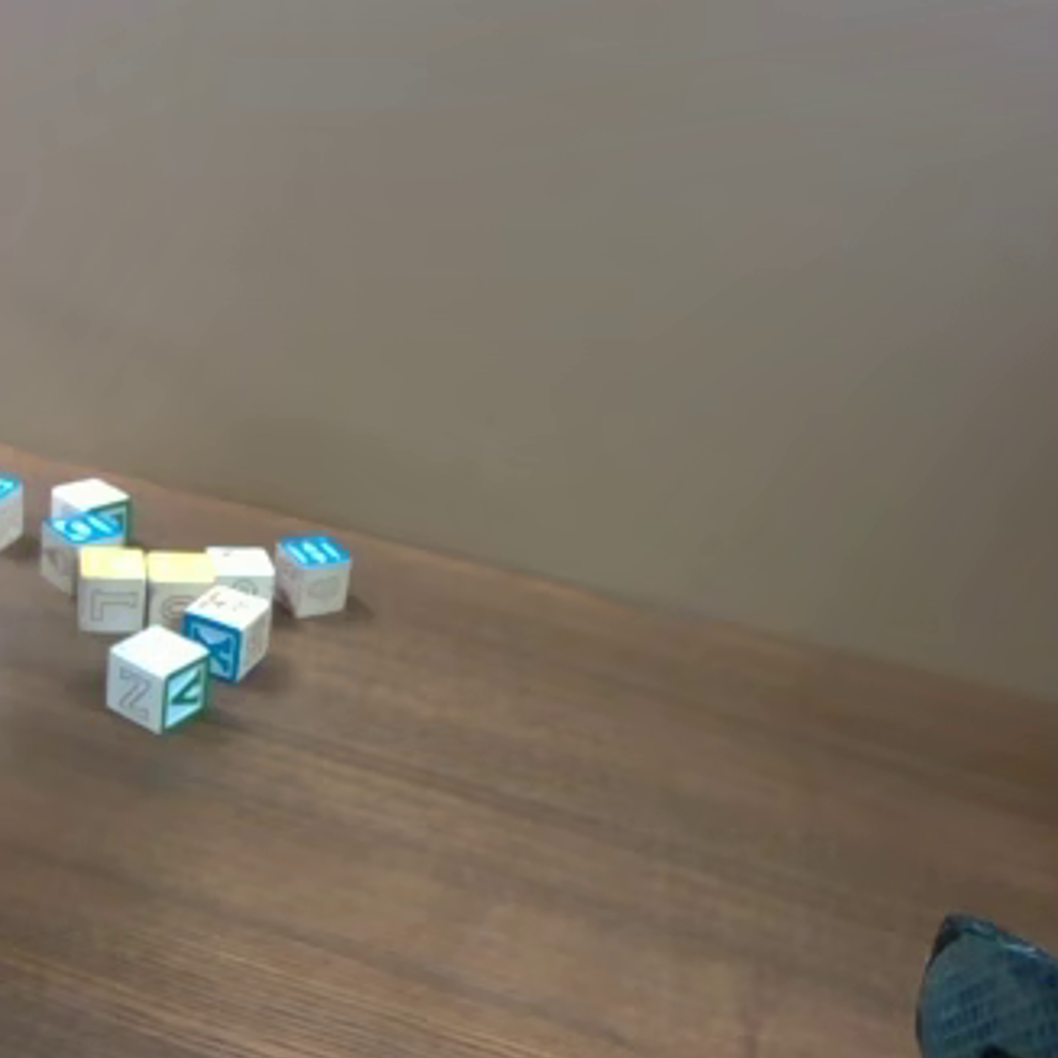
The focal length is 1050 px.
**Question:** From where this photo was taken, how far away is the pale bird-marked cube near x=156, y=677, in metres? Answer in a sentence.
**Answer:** From where the picture was taken, the pale bird-marked cube near x=156, y=677 is about 0.420 metres away.

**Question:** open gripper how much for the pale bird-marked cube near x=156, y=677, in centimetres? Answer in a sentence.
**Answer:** The pale bird-marked cube near x=156, y=677 is approximately 4.1 centimetres in width.

